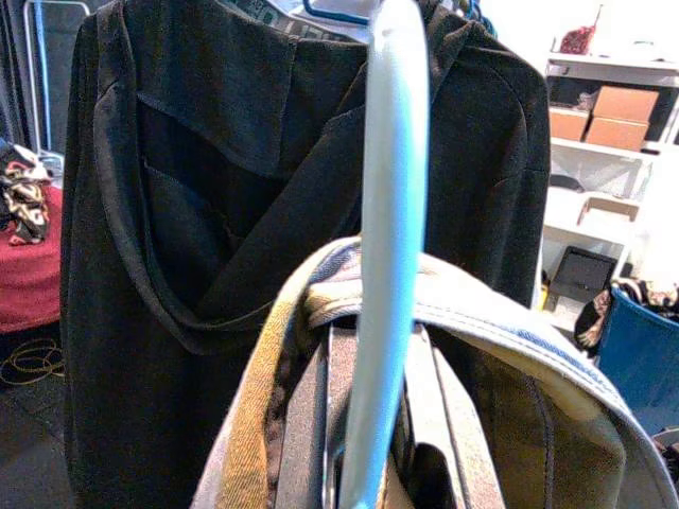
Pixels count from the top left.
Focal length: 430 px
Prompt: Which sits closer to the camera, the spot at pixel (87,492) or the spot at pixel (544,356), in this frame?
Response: spot at pixel (544,356)

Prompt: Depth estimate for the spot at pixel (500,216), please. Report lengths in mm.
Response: 298

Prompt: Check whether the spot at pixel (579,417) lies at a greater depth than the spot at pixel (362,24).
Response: no

